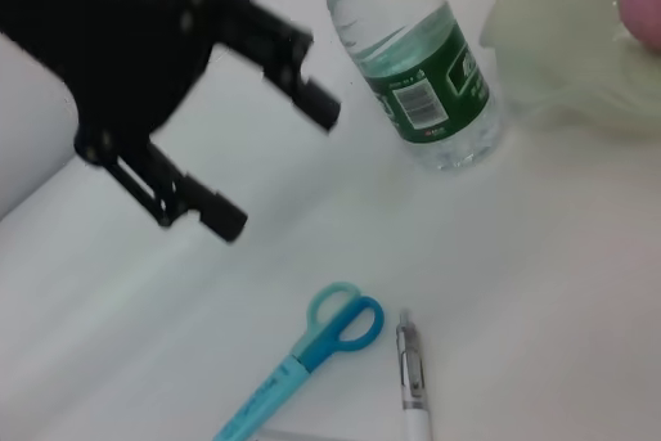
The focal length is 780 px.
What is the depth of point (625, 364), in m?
0.336
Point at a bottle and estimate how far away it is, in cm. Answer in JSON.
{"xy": [399, 32], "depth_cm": 41.7}
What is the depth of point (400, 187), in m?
0.496
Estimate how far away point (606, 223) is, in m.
0.390
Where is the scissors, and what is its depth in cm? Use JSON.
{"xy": [322, 341], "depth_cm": 43.3}
